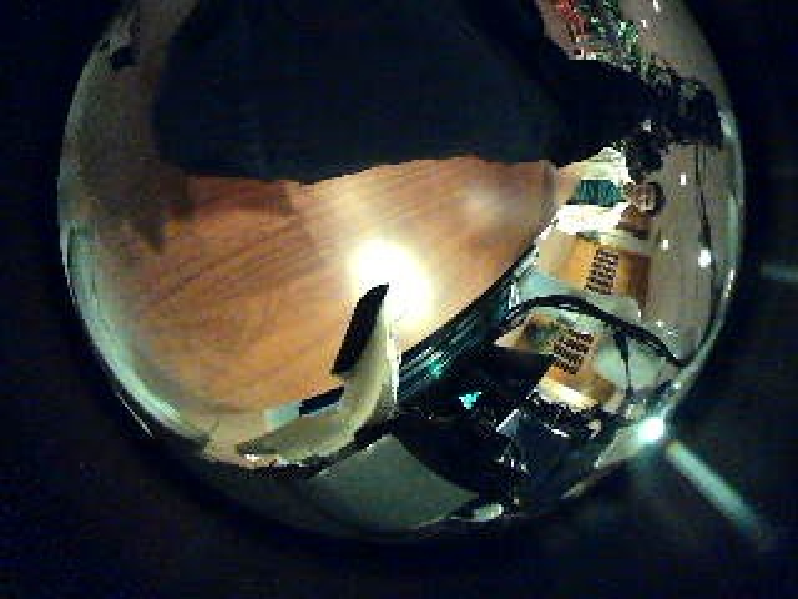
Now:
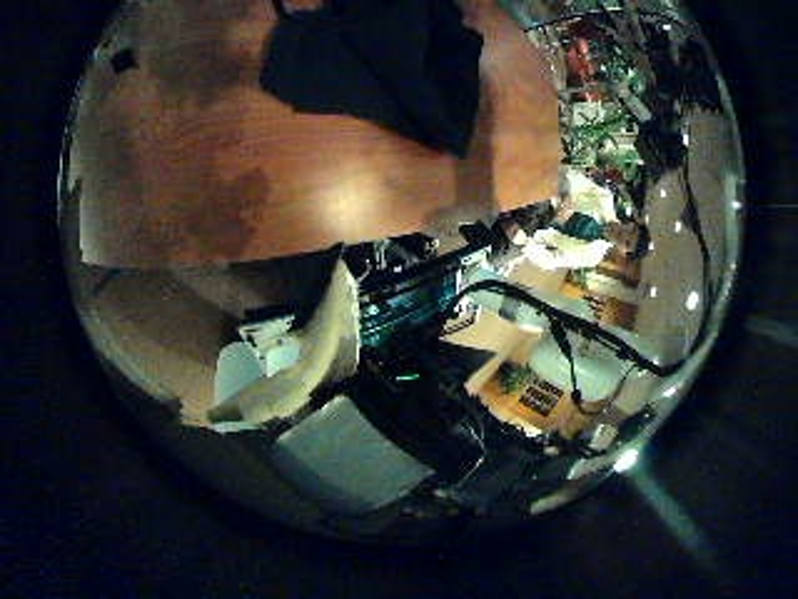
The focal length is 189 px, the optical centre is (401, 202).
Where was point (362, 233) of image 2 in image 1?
[439, 322]
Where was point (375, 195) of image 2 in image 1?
[453, 273]
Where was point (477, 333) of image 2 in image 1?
hidden
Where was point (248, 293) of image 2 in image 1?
hidden
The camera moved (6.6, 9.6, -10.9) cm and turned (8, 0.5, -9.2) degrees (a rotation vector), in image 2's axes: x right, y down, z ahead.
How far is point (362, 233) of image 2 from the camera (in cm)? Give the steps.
In image 1: (439, 322)
Lens distortion: too large to triangulate
Depth by eye ≈ 24.9 cm
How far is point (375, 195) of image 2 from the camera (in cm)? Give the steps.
In image 1: (453, 273)
Lens distortion: small
Corrected for the turn = (453, 273) rotated by (-8, -0.5, 9.2) degrees = (440, 313)
Parallax in y = 313 − 195 = 118 px
Pixels from centre = 313 − 202 = 111 px
Depth = (focal length × move down − pixels from centre × move ahead) / parallax = (189 × 9.6 − 111 × (-10.9)) / 118 = (1814.4 − (-1209.9)) / 118 = 3024.3 / 118 = 25.6 cm
